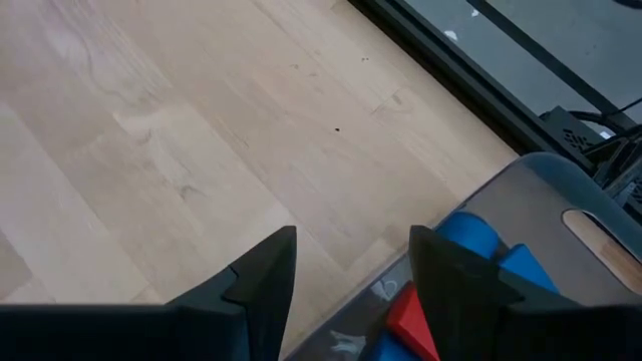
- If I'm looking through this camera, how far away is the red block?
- 16.9 centimetres
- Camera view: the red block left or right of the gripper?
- right
